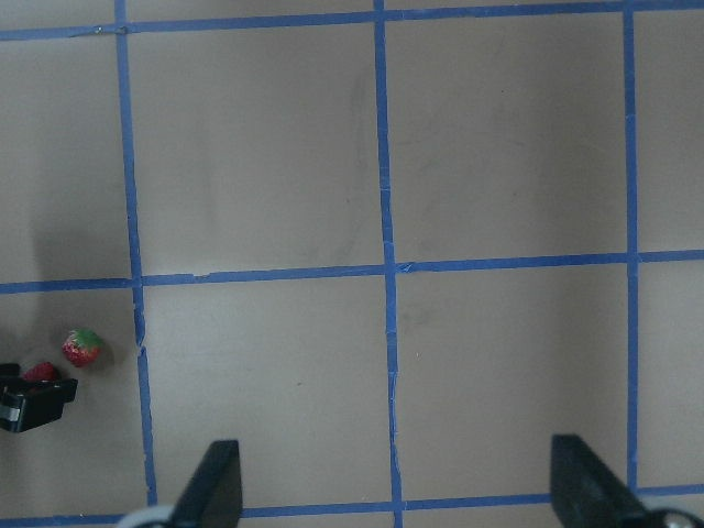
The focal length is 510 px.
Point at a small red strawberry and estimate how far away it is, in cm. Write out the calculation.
Location: (81, 347)
Edges: (72, 363), (91, 331)
Span in the image = sqrt((91 - 72)**2 + (363 - 331)**2) = 37 px
True span ~ 3.3 cm
Distance = focal length * true span / span in the image = 510 * 3.3 / 37 = 45.5 cm
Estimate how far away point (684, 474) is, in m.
0.510
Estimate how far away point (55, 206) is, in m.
0.483
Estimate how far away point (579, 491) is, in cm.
12.7
